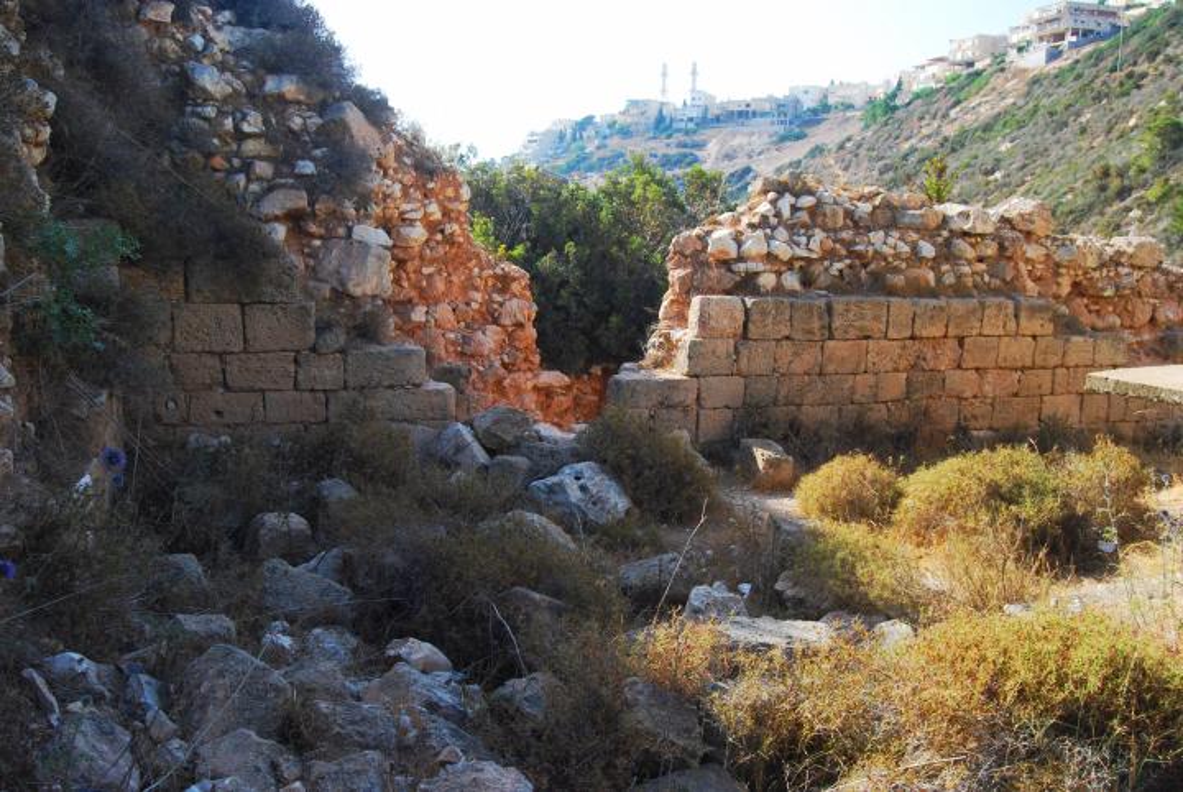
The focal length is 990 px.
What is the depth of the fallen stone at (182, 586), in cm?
418.0
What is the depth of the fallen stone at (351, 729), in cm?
316.6
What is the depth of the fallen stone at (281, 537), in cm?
536.7
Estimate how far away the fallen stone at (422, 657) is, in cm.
401.6
